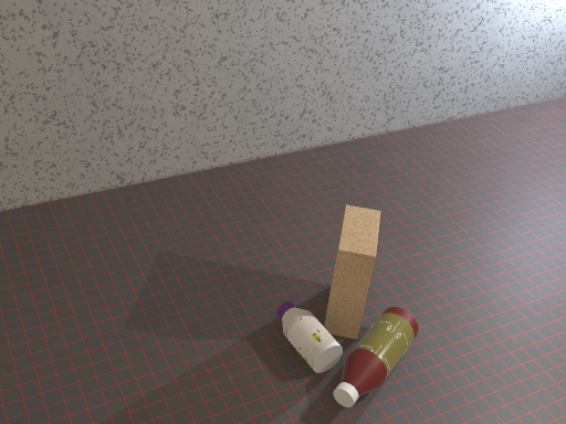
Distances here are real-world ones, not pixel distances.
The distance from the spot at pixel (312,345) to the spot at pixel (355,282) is 103mm.
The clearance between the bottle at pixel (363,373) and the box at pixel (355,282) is 15mm.
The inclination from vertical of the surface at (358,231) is 90 degrees.
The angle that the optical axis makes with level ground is 38 degrees.
